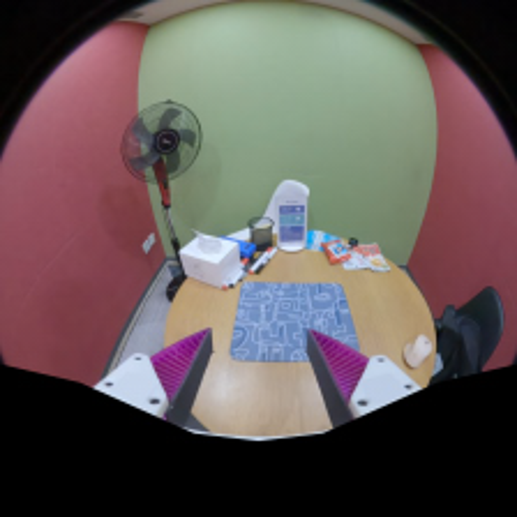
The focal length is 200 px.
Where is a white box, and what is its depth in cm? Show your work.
Location: (211, 257)
Edges: (206, 282), (216, 239)
Apparent size = sqrt((216 - 206)^2 + (282 - 239)^2) = 44 px
Actual size ≈ 13.1 cm
Distance from the camera = focal length * actual size / apparent size = 200 * 13.1 / 44 = 59.5 cm
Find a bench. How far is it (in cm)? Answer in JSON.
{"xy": [386, 310], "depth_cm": 48.5}
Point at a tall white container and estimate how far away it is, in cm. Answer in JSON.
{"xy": [291, 215], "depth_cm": 66.6}
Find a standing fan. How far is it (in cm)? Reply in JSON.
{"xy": [162, 146], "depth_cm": 77.7}
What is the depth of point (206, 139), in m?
1.186
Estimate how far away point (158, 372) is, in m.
0.085
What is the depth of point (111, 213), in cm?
104.0
